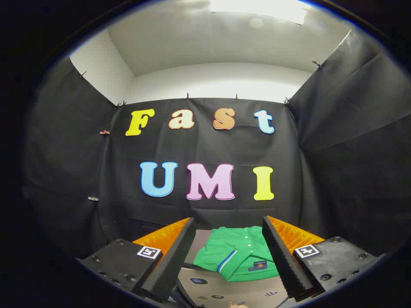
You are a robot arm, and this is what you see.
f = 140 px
depth at the spot at pixel (124, 101)	1.540 m
the spot at pixel (328, 229) z distance from camera	0.507 m
the spot at pixel (232, 84) camera distance	1.629 m
the spot at pixel (193, 130) depth	1.218 m
camera proximity the spot at pixel (242, 189) vs the spot at pixel (244, 247)	the spot at pixel (244, 247)
